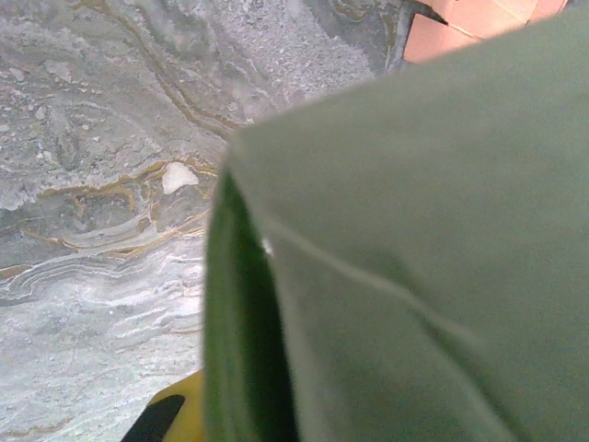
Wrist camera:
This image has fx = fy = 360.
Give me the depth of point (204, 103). About 207 millimeters.
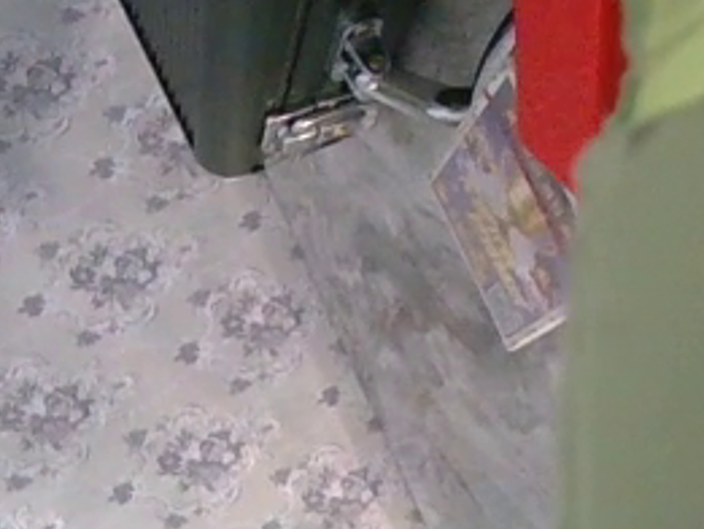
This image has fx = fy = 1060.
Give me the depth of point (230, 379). About 648 millimeters.
